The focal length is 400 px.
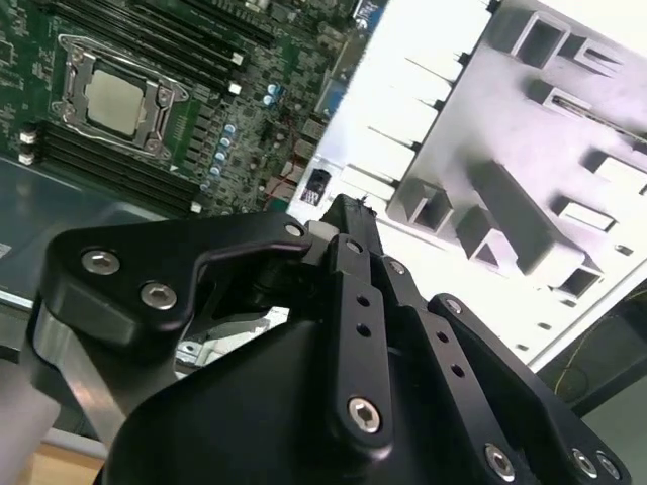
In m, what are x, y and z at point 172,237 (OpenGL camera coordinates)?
(-0.033, 0.001, -0.087)

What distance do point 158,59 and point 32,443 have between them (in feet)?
1.222

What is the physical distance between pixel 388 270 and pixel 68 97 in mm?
329

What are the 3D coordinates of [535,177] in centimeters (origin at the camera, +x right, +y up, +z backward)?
(19.3, 5.7, -36.0)

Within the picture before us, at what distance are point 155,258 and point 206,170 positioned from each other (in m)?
0.295

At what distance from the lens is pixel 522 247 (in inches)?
10.45

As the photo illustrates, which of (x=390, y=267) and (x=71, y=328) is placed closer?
(x=71, y=328)

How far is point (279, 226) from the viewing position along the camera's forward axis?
0.368 ft

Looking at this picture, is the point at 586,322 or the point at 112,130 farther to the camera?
the point at 586,322

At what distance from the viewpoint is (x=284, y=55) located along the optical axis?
1.004 ft

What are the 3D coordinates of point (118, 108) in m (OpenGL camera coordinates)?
(-0.166, 0.108, -0.325)

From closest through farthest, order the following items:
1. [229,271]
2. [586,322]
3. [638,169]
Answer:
[229,271]
[638,169]
[586,322]

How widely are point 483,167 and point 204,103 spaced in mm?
248

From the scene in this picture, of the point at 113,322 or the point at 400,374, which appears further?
the point at 400,374

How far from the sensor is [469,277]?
1.420ft

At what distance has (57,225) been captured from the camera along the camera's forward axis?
1.054 ft

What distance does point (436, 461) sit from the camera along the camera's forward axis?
2.73 inches

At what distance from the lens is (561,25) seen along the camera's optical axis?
0.869 ft

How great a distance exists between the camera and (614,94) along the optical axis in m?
0.320

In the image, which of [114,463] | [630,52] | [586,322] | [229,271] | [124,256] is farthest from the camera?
[586,322]

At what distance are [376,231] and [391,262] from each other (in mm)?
21

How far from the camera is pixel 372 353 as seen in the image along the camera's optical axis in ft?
0.258

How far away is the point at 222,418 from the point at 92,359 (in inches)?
1.04
